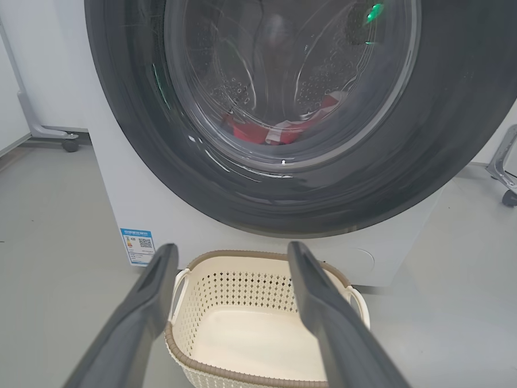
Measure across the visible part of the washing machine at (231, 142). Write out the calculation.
Real size ≈ 47.9 cm
Endpoints: (93, 142), (485, 142)
Size in pixels = 485 - 93 = 392 px
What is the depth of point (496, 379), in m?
0.427
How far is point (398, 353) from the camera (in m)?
0.460
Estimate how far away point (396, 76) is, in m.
0.326
